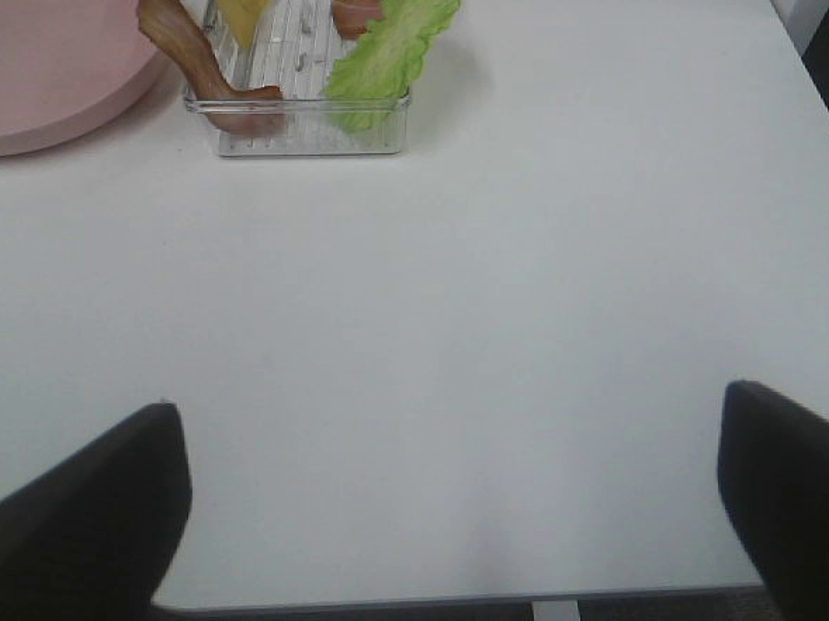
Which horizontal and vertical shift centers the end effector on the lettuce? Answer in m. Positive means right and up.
-0.006, 0.062

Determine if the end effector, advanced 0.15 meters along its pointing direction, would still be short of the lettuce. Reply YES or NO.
YES

